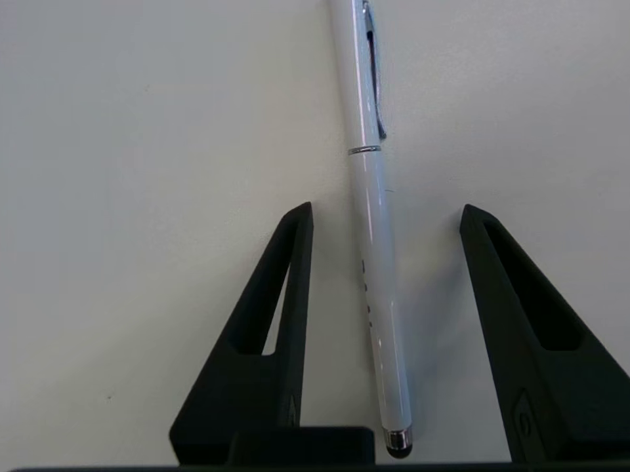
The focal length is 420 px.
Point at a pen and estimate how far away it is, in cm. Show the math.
Position in the image: (354, 33)
Endpoints: (355, 230), (390, 226)
Size in the image = sqrt((390 - 355)^2 + (230 - 226)^2) = 35 px
True size: about 1.2 cm
Distance from the camera = focal length * true size / size in the image = 420 * 1.2 / 35 = 14.4 cm
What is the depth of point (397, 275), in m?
0.153
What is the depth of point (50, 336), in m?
0.158
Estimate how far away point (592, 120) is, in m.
0.145
